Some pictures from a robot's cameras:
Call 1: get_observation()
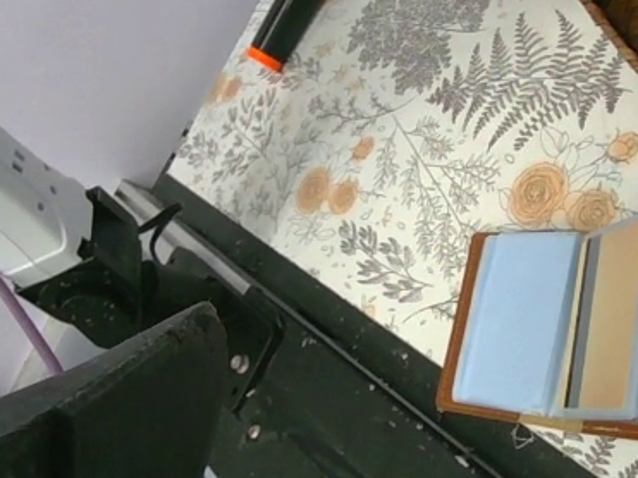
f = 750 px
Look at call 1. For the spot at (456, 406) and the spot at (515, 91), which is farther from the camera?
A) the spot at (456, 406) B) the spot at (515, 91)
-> B
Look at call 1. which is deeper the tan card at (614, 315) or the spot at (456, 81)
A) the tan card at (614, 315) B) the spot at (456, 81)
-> B
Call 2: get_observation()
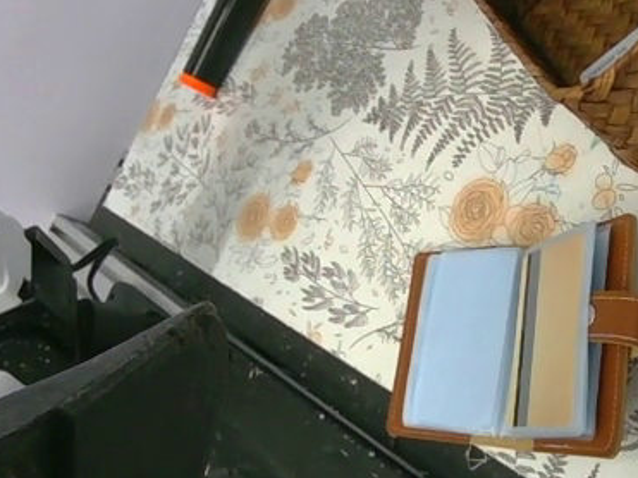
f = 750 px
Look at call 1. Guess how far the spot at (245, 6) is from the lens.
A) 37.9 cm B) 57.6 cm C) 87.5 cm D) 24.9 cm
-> C
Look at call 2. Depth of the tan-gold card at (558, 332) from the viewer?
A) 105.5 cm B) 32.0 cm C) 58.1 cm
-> B
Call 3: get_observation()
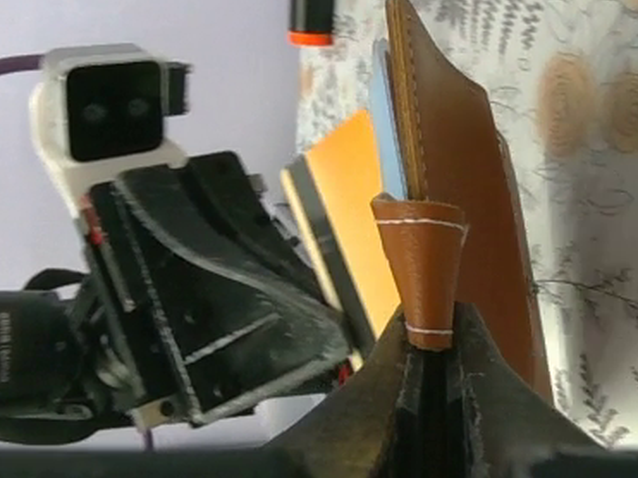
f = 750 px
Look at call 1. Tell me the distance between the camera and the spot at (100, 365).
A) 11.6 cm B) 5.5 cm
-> A
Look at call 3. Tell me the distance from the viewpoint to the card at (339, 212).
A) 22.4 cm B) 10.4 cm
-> A
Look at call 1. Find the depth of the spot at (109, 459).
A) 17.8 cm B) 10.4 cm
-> B
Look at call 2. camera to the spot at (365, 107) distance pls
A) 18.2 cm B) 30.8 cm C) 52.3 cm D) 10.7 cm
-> C
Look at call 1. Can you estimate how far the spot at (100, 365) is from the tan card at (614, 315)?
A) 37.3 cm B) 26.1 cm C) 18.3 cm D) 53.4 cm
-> B
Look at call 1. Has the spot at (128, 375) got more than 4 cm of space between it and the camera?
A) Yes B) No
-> A
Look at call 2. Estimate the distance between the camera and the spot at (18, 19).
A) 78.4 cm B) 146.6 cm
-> A
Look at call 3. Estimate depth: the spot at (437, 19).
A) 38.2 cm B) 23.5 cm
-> A
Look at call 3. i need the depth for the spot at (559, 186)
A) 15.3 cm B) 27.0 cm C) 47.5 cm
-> B
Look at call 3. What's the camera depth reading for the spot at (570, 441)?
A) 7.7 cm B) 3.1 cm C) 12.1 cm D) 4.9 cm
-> A
